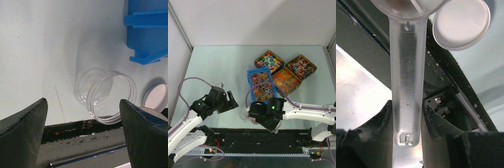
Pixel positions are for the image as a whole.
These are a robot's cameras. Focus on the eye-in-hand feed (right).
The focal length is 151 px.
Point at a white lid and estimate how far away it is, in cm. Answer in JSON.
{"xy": [463, 25], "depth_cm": 23.5}
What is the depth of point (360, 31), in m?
0.240
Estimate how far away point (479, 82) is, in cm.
32.3
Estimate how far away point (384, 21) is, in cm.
23.2
